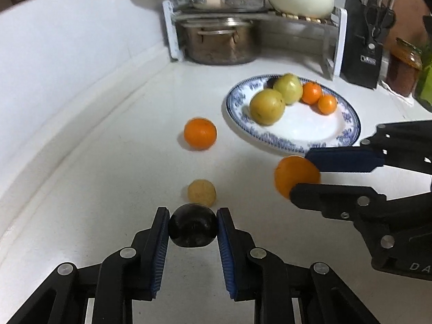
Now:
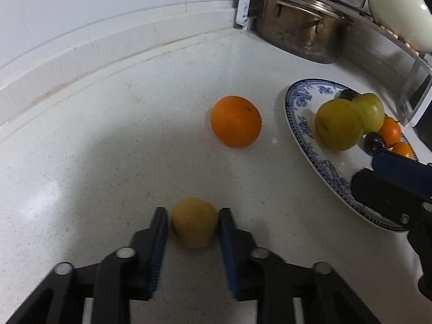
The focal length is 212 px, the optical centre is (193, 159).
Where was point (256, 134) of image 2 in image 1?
[214, 136]
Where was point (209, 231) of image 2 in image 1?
[211, 193]
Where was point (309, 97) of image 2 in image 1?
[243, 96]
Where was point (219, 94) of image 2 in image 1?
[183, 120]
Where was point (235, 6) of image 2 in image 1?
[167, 44]
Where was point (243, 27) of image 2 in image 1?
[179, 59]
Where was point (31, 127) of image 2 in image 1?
[60, 189]
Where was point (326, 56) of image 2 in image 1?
[249, 56]
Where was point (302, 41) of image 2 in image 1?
[227, 53]
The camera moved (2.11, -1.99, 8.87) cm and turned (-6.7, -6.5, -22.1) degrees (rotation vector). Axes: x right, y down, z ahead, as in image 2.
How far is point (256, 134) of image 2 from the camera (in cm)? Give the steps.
Match in image 1: (214, 136)
Lens distortion: small
Corrected for the turn = (214, 136) rotated by (6.7, 6.5, 22.1) degrees = (251, 125)
Parallax in y = 125 - 134 = -9 px, too small to triangulate
Estimated depth ~ 15.2 cm
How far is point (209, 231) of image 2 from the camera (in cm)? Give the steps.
Match in image 1: (211, 193)
Lens distortion: small
Corrected for the turn = (211, 193) rotated by (6.7, 6.5, 22.1) degrees = (225, 178)
Parallax in y = 178 - 231 = -53 px
Pixels from centre = 178 - 159 = 19 px
Depth = (focal length * move down - pixels from centre * move ahead) / parallax = (212 * (-1.99) - 19 * 8.87) / (-53) = (-421.88 - 168.53) / (-53) = -590.41 / (-53) = 11.1 cm
